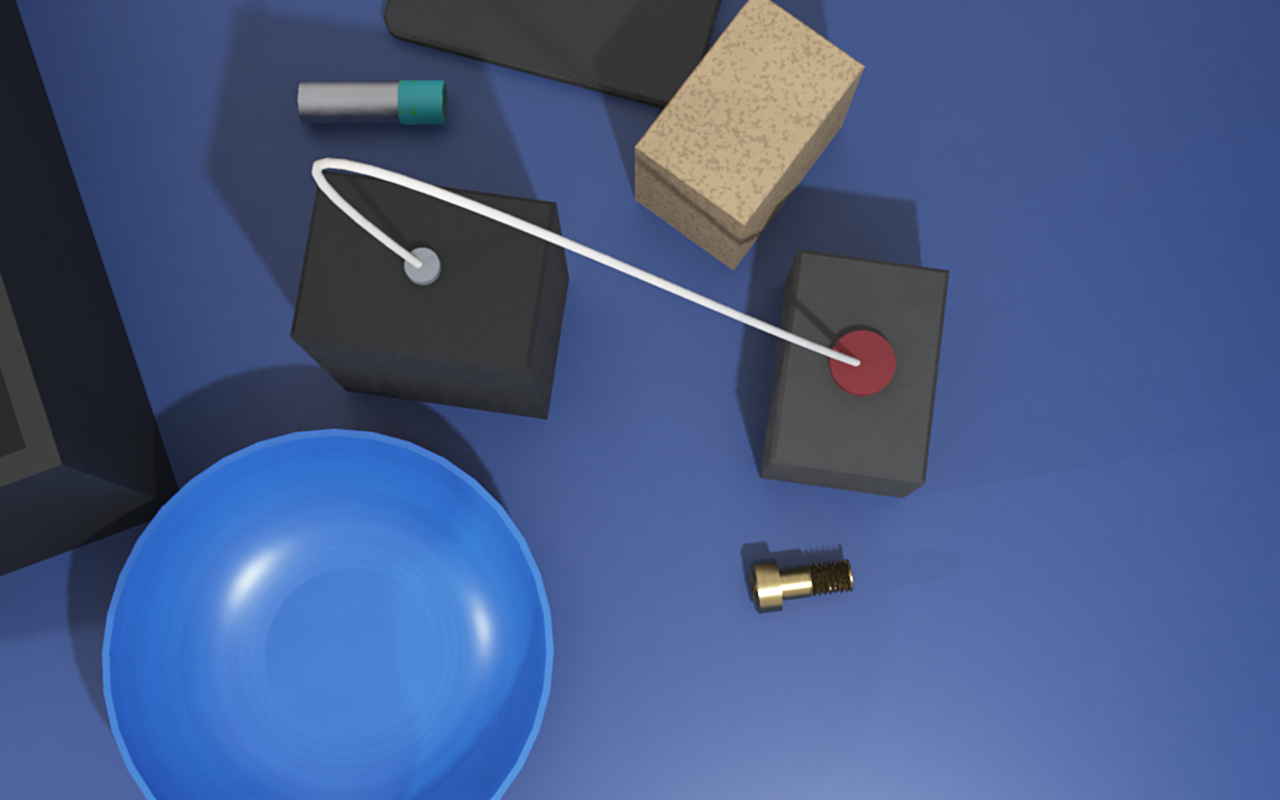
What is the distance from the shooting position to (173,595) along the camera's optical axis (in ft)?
2.454

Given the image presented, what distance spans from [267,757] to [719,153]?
34.2 cm

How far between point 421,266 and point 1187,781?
1.392ft

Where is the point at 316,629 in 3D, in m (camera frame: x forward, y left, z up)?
(0.768, 0.151, -0.107)

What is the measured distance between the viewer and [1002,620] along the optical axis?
0.774 metres

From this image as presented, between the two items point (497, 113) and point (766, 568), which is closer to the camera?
point (766, 568)

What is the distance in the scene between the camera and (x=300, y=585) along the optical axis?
771 millimetres

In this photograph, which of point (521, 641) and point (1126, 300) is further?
point (1126, 300)

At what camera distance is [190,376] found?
791 millimetres

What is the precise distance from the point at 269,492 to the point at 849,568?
0.269 metres

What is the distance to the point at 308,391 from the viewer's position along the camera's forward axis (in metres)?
0.790

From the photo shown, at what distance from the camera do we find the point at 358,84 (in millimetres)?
795

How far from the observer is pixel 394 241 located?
2.175 feet

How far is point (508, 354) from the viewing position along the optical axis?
0.656 metres

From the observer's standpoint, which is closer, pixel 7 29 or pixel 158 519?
pixel 158 519

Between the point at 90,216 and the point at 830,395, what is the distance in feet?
1.219

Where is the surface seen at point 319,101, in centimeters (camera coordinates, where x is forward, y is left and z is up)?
(79.2, 15.4, 14.4)
